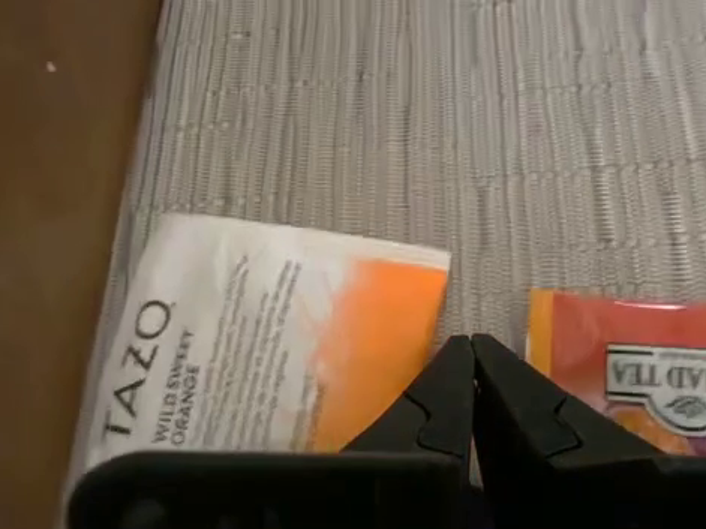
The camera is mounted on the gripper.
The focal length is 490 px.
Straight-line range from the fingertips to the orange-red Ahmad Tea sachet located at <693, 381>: 2 inches.
